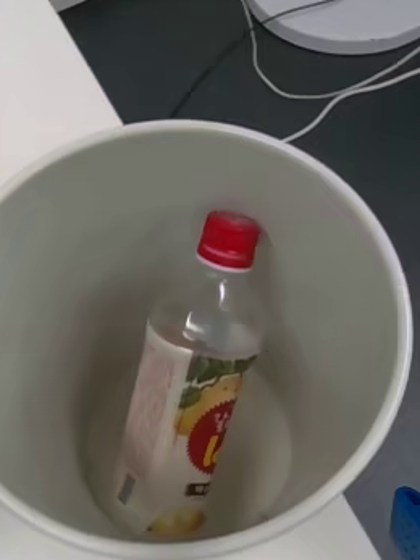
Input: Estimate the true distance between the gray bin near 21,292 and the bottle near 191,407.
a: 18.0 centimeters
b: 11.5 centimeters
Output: b
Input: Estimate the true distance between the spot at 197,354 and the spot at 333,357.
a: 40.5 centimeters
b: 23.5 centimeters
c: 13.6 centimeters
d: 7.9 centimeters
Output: d
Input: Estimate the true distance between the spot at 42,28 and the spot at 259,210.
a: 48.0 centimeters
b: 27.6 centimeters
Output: a
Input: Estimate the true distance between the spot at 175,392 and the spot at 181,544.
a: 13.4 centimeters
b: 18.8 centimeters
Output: a
